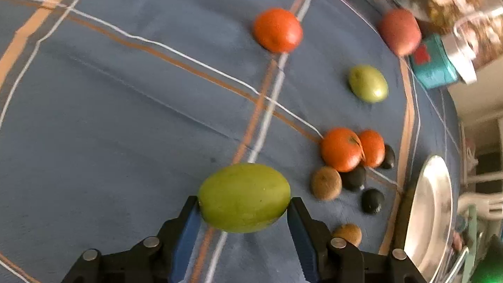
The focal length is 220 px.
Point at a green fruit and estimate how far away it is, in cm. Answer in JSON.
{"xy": [245, 197], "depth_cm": 10.2}
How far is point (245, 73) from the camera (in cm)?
16.0
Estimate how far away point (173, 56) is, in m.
0.142
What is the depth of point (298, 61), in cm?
18.3
